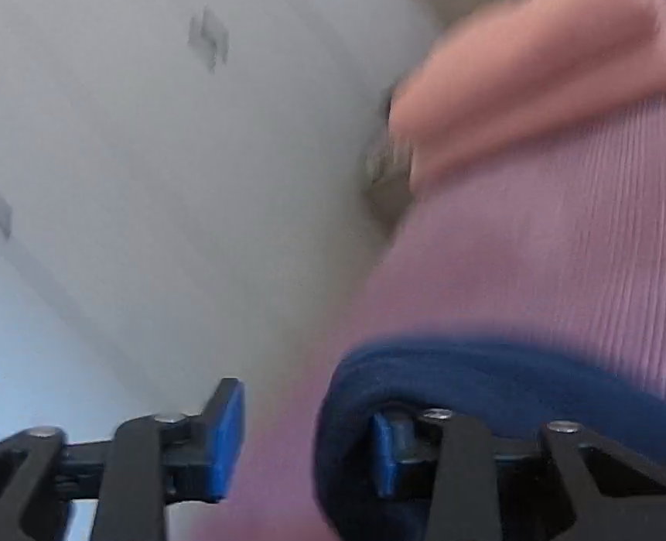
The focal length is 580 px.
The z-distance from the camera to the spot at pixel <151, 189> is 1.385 m.
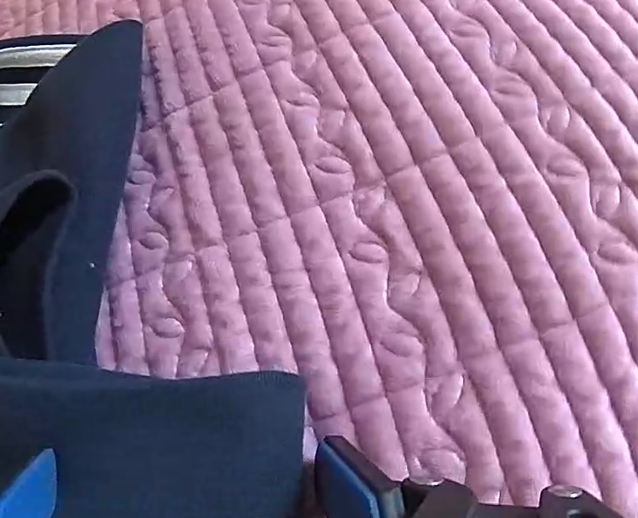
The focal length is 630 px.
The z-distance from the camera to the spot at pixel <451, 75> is 0.219 m.
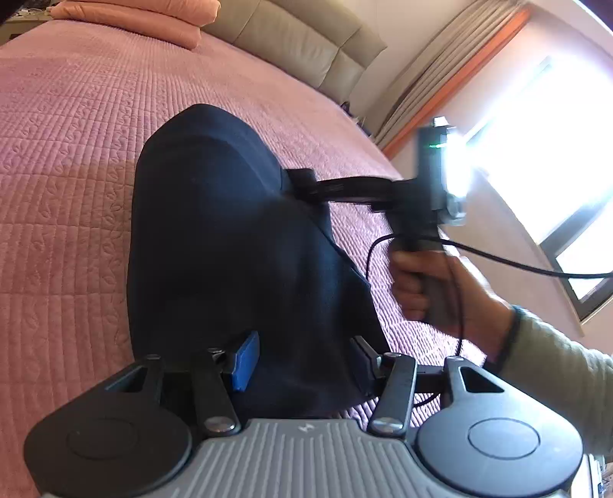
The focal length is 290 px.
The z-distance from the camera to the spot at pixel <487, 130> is 1.545 m.
